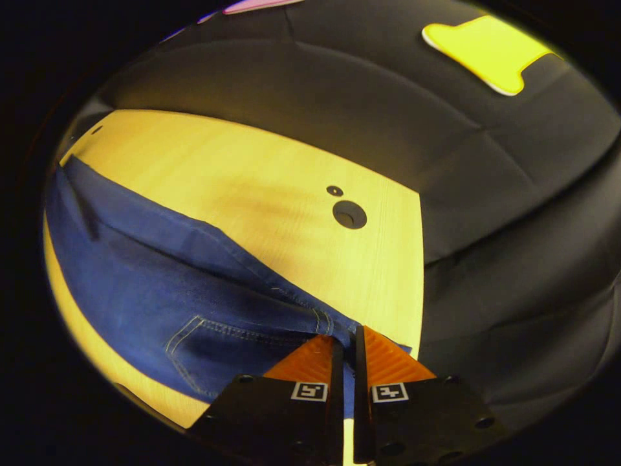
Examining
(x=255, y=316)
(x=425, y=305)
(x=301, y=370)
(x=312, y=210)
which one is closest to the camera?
(x=301, y=370)

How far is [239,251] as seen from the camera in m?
0.21

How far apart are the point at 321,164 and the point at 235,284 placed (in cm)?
25.3

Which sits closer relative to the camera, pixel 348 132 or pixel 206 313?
pixel 206 313

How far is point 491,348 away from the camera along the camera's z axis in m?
0.26

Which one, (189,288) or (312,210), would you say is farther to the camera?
(312,210)

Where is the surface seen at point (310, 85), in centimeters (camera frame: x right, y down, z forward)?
(-1.2, -22.4, 21.1)

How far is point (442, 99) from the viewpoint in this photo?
169mm

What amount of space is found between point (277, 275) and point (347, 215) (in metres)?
0.14

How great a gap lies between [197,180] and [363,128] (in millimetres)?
251

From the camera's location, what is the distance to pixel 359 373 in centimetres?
7.8

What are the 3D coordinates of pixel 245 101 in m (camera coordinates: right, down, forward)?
(-0.115, -0.234, 0.256)

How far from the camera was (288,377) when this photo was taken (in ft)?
0.26

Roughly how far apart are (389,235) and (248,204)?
198mm

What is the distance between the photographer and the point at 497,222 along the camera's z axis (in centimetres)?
31.1

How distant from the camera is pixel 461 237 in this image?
0.39 meters

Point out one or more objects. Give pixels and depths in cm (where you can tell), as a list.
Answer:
- stitched pocket (223,350): 14.8 cm
- jeans (145,285)
- waist (320,321): 15.0 cm

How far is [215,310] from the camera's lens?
0.16 metres
